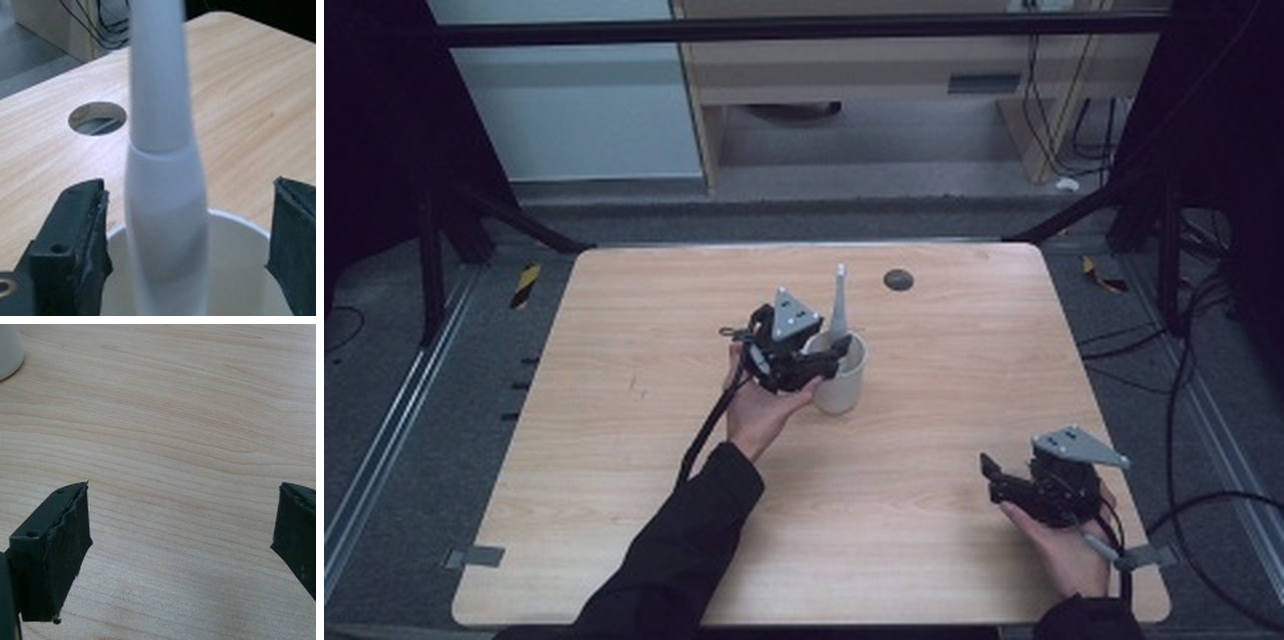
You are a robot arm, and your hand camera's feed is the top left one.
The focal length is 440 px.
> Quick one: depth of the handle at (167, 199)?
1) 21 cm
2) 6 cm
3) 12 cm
3) 12 cm
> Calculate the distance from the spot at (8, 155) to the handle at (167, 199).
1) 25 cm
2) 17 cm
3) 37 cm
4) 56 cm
1) 25 cm
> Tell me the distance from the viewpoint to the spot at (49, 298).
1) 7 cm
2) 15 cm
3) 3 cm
1) 7 cm
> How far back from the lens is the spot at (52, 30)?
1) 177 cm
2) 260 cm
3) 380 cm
1) 177 cm
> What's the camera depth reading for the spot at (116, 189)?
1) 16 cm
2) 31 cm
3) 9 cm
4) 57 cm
2) 31 cm
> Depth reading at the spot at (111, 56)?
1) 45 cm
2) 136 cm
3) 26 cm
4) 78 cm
1) 45 cm
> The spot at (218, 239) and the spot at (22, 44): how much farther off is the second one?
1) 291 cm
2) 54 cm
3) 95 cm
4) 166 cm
4) 166 cm
